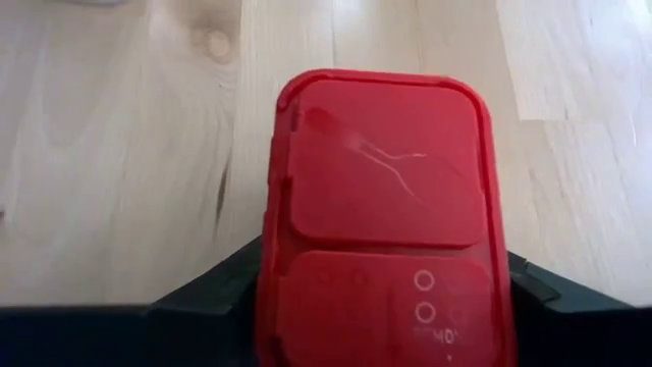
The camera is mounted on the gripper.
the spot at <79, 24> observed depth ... 16.0 centimetres
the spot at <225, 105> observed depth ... 15.4 centimetres
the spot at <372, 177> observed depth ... 6.2 centimetres
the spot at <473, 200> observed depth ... 6.2 centimetres
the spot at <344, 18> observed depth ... 17.5 centimetres
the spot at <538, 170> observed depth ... 15.9 centimetres
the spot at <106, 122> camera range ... 14.7 centimetres
